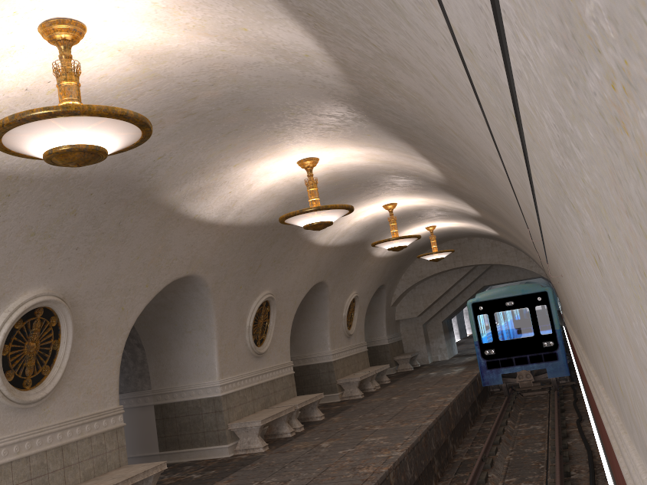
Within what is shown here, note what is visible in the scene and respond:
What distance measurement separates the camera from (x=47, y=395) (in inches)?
291

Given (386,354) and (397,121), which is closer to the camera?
(397,121)

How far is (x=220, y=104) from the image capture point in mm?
6411

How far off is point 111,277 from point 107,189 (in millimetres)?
1501

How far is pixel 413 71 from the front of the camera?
3161mm

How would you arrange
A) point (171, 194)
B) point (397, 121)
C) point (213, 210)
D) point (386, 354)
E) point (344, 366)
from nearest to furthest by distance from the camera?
point (397, 121) → point (171, 194) → point (213, 210) → point (344, 366) → point (386, 354)

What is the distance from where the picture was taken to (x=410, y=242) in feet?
43.9

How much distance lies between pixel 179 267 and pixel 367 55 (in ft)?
20.9

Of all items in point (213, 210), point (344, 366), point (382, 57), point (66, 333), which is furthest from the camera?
point (344, 366)

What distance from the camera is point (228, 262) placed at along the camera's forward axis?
1084 centimetres

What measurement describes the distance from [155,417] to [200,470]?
5.51ft

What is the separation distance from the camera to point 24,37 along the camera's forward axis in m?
4.50

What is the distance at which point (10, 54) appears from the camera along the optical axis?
4.62m

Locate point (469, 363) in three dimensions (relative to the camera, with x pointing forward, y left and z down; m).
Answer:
(21.65, -4.63, 3.82)

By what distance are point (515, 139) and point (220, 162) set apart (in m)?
6.73

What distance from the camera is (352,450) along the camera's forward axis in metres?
9.95

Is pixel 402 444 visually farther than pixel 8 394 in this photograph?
Yes

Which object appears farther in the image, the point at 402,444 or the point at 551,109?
the point at 402,444

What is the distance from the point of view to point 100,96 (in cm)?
561

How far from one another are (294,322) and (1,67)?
12.9 metres

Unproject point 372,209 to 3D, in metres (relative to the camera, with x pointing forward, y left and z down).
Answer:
(13.68, -0.99, -0.67)

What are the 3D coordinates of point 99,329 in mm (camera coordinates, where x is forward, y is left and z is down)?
(8285, 2734, 1062)

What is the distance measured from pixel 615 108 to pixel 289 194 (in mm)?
10017
